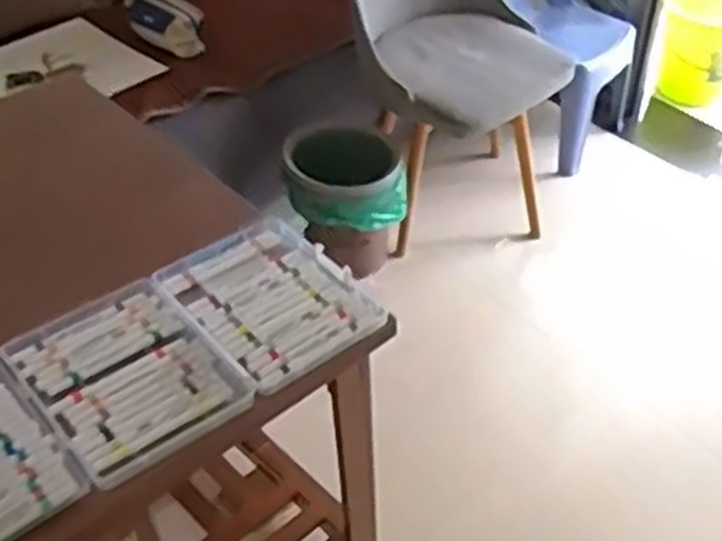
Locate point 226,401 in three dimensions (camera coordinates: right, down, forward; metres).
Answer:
(-0.146, 0.148, 0.977)

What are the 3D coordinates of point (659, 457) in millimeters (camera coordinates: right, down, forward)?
(735, 456, 2005)

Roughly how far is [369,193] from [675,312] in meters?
1.177

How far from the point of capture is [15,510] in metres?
0.876

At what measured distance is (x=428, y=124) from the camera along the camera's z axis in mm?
2027

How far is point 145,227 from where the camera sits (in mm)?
1361

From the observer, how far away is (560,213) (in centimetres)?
245.2

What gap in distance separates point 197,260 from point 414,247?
1147 mm

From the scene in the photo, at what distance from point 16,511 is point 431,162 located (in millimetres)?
1767

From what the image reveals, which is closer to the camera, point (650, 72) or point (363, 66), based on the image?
point (363, 66)

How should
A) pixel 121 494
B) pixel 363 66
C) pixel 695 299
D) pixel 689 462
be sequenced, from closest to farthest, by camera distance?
pixel 121 494 < pixel 689 462 < pixel 363 66 < pixel 695 299

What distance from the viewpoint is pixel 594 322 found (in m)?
2.389

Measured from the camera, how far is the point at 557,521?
1709mm

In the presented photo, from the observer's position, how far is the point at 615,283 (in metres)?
2.471

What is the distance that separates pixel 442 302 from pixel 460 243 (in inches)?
6.38

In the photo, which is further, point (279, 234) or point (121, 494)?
point (279, 234)

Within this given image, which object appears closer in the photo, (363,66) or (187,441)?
(187,441)

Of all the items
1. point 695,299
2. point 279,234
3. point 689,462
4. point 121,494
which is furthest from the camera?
point 695,299

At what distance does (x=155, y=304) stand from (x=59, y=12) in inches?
59.28

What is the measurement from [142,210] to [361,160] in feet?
2.405

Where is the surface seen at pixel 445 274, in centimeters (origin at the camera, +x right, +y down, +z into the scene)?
(23.2, 1.4, 226.1)

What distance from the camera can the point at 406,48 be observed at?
2.071 meters

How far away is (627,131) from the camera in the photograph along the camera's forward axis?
108.04 inches
